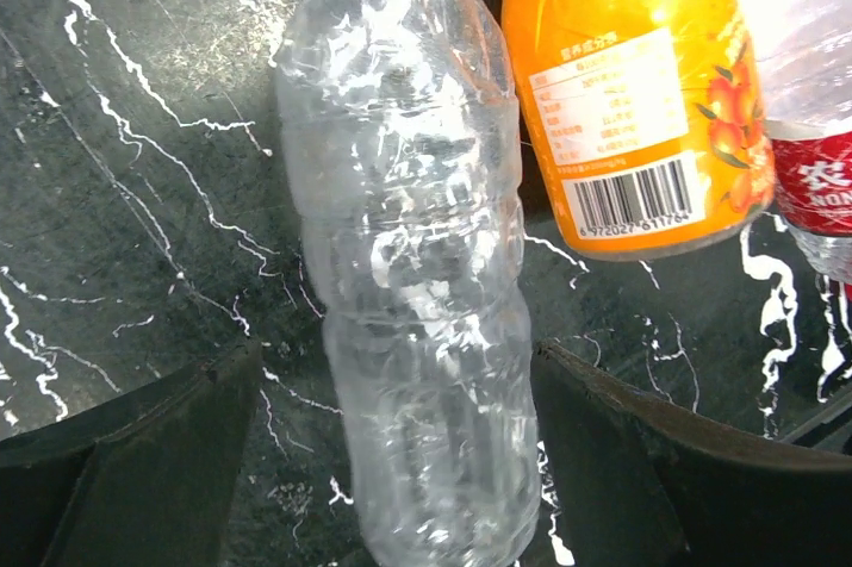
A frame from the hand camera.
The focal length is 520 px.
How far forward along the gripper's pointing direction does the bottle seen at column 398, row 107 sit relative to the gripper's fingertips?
2.8 cm
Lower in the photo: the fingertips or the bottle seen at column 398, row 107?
the fingertips
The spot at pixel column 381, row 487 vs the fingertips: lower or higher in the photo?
lower
